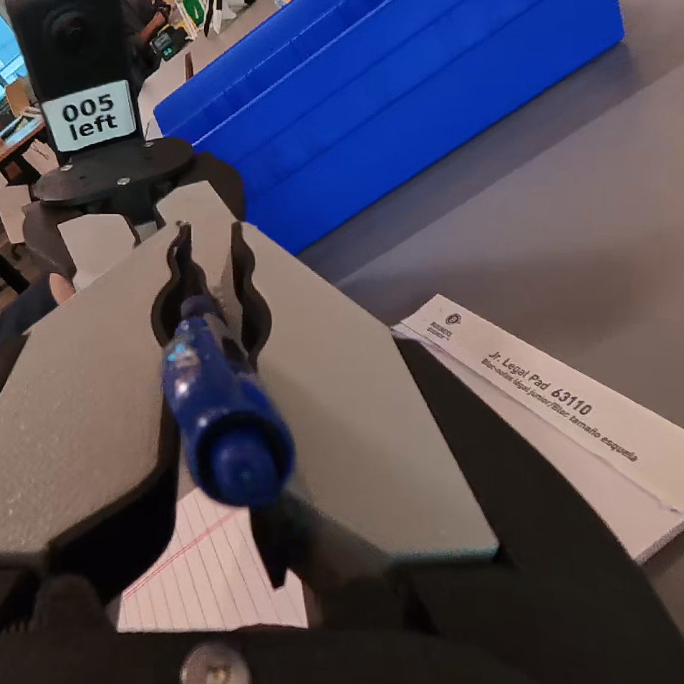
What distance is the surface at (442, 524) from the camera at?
~7.4 cm
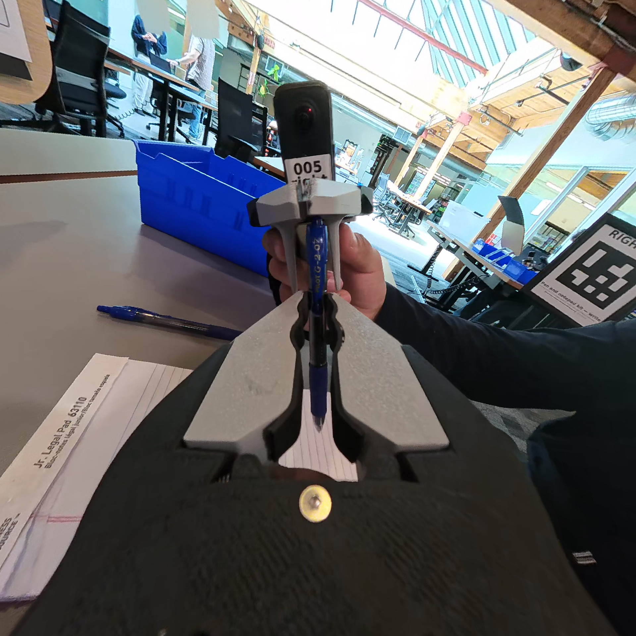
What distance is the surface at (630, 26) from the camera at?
~283.0 cm
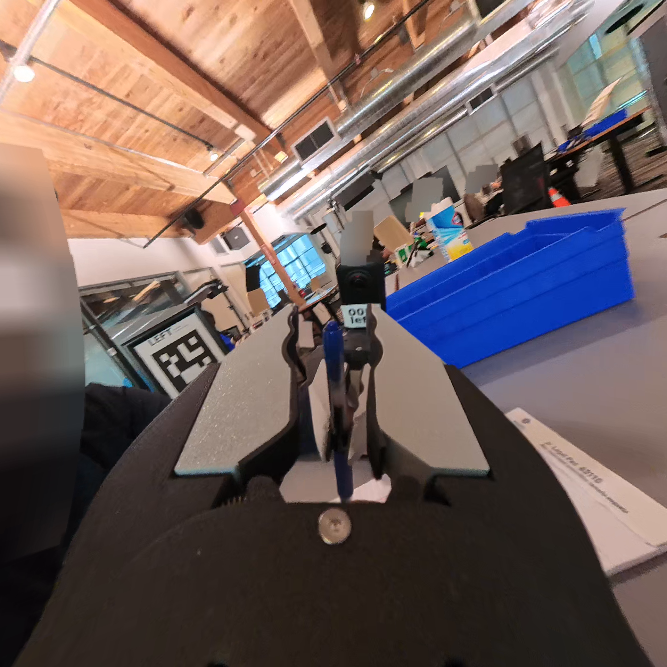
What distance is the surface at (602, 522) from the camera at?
~15.6 cm
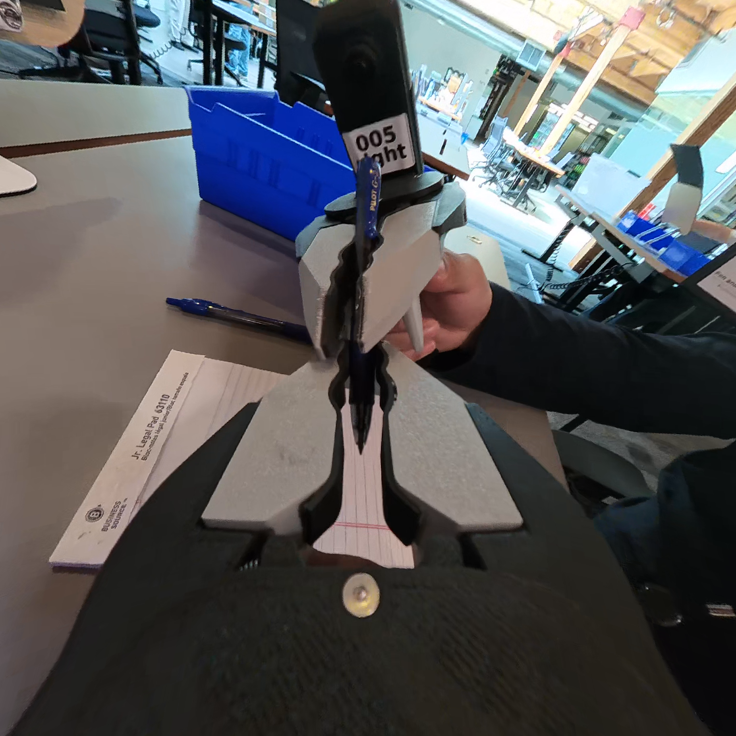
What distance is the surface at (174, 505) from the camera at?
~6.6 cm
